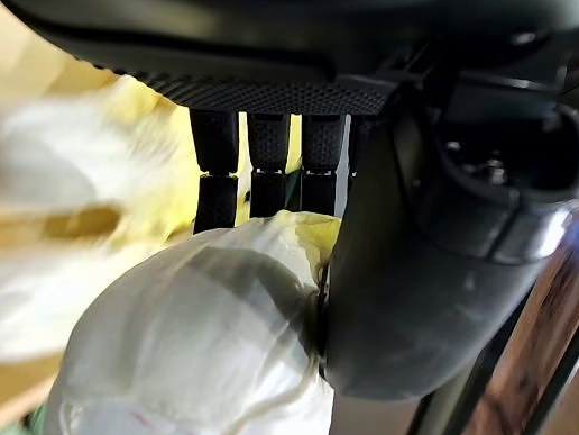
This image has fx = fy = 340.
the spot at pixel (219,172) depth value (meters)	0.153
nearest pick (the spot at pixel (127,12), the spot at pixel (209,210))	spot at pixel (127,12)
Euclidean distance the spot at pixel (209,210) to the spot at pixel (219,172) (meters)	0.018
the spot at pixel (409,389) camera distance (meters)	0.077
